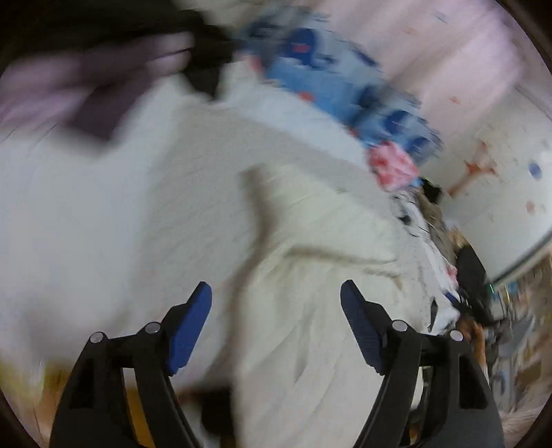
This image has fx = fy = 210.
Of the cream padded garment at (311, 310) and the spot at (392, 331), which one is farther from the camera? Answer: The cream padded garment at (311, 310)
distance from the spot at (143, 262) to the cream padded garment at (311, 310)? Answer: Roughly 274 millimeters
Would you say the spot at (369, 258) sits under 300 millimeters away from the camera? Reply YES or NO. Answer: NO
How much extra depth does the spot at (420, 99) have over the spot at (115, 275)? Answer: Roughly 720 millimeters
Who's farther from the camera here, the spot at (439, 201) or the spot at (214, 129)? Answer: The spot at (439, 201)
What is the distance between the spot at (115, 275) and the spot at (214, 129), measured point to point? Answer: Roughly 440 millimeters
